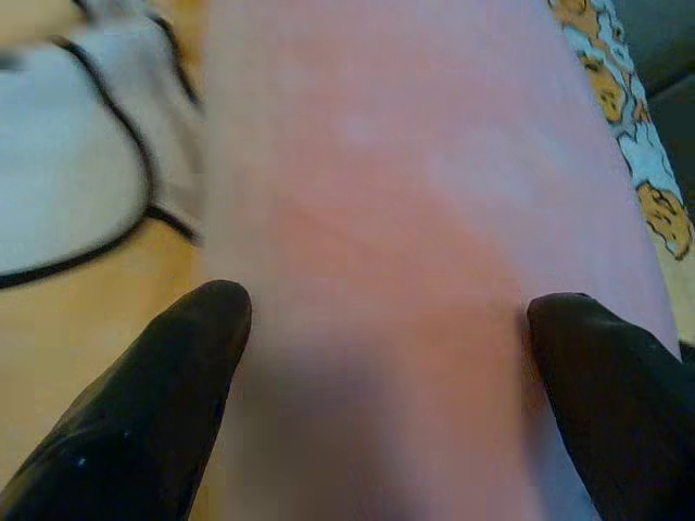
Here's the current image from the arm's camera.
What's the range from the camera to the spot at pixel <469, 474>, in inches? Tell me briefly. Depth: 3.4 inches.
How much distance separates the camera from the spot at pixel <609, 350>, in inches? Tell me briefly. Around 2.9 inches.
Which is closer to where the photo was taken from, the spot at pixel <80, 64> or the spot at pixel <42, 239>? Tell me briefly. The spot at pixel <42, 239> is nearer.
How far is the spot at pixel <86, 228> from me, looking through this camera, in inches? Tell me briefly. Roughly 5.9 inches from the viewpoint.
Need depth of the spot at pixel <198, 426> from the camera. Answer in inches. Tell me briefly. The spot at pixel <198, 426> sits about 2.9 inches away.
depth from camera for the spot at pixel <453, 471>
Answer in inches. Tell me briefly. It's about 3.4 inches away.
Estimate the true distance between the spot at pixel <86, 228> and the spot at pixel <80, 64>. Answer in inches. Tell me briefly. It comes to 2.9 inches.
